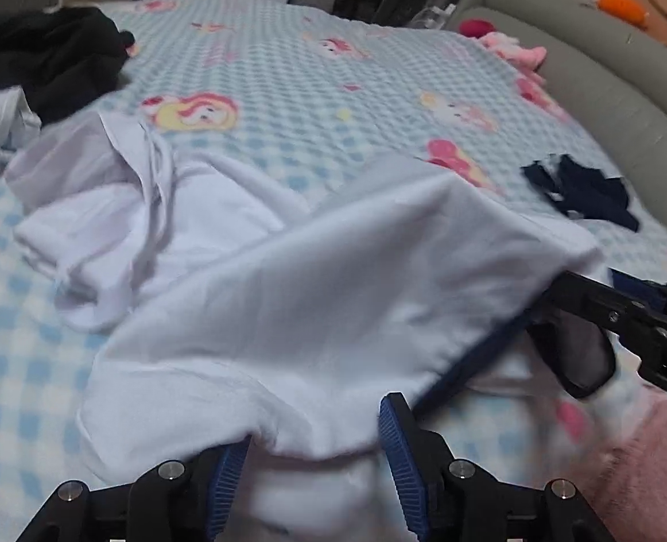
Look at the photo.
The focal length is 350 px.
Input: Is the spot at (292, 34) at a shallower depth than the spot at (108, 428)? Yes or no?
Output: No.
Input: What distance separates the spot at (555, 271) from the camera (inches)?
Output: 5.6 inches.
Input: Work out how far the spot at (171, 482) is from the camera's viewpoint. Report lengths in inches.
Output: 2.5 inches.
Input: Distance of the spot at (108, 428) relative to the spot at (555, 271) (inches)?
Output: 7.8 inches.
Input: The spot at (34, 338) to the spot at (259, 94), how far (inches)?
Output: 15.4 inches.
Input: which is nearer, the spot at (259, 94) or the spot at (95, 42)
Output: The spot at (95, 42).
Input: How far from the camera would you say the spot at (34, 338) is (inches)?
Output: 5.2 inches.
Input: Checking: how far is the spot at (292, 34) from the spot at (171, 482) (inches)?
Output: 35.4 inches.
